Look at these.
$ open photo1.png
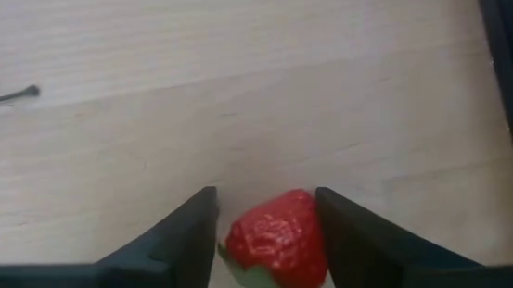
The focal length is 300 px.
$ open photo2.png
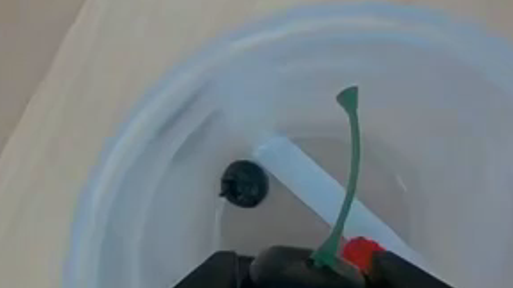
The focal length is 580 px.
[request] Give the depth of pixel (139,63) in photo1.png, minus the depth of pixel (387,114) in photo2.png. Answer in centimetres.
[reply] -8.7 centimetres
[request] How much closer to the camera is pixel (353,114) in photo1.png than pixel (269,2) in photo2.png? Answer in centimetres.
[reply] 9.1 centimetres
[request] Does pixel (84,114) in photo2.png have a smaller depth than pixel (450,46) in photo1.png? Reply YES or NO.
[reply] NO
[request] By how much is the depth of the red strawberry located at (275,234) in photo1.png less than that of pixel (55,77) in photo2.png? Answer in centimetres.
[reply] 10.7 centimetres
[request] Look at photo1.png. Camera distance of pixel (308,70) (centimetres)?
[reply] 11.5 centimetres
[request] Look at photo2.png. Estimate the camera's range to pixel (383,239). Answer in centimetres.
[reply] 19.4 centimetres
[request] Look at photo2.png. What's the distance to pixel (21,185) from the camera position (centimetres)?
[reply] 20.2 centimetres
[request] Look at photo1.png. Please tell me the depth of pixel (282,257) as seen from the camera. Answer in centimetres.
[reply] 9.4 centimetres
